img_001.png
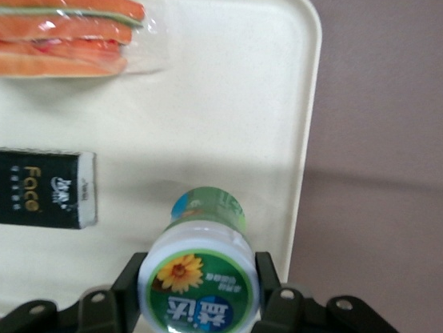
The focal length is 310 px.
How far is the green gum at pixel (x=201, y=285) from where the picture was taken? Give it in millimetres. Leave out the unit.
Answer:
131
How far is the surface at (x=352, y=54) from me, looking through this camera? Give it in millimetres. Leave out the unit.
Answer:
212
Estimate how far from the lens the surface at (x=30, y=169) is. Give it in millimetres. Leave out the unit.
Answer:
212
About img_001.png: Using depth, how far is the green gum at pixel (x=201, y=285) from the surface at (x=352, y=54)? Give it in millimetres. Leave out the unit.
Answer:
182
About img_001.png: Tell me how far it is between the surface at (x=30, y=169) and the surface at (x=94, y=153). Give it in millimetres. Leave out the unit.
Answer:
44
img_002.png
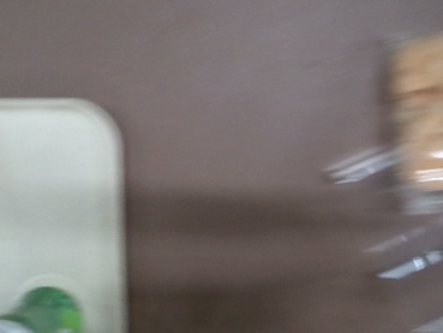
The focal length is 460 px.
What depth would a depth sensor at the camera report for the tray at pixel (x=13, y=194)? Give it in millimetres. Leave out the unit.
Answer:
340
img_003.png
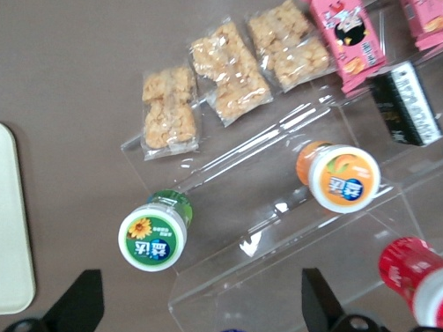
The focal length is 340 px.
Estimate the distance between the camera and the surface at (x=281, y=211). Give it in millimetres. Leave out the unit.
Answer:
450
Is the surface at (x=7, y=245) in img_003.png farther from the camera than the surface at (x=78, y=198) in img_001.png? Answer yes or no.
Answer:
yes
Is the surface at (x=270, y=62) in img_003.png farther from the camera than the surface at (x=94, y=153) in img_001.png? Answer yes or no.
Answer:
yes
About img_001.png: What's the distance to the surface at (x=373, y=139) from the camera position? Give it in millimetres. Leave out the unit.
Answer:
219
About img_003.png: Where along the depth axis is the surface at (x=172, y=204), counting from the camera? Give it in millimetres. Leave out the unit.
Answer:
323
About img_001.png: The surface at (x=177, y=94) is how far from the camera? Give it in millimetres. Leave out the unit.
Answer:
224
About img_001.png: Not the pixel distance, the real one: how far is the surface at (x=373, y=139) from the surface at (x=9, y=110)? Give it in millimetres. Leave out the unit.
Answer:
275
